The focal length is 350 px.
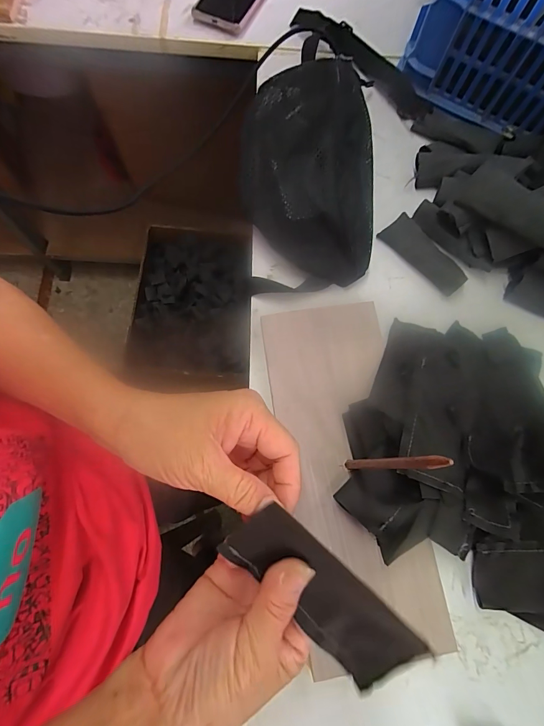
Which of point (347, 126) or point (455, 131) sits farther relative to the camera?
point (455, 131)

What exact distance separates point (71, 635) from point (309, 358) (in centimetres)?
28.4

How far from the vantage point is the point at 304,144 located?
354 mm

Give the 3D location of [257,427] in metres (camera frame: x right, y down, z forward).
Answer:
(-0.008, 0.036, 0.194)

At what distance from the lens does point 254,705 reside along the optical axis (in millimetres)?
180

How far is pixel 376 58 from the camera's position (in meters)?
0.47

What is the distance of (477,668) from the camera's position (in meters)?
0.29

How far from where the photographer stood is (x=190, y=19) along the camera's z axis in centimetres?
51.2

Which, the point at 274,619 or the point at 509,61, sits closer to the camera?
the point at 274,619

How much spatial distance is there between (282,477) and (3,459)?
157 millimetres

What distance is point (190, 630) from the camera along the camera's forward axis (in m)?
0.19

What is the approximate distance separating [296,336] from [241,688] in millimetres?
260

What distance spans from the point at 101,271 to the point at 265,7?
949 mm

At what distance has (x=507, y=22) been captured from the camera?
1.222ft

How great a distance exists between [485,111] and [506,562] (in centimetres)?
52.3

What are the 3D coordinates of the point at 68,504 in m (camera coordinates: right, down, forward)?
(-0.151, 0.105, 0.260)

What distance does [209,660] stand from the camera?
6.89 inches

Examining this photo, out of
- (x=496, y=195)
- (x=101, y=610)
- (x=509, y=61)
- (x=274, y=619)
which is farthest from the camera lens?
(x=509, y=61)

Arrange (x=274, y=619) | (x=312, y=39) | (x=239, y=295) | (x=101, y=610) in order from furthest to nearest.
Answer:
1. (x=239, y=295)
2. (x=312, y=39)
3. (x=101, y=610)
4. (x=274, y=619)

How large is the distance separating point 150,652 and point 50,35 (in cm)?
74.4

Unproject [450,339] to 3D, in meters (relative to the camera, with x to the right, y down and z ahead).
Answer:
(0.186, -0.024, 0.364)

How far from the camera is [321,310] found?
360 mm

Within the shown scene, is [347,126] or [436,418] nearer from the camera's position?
[436,418]
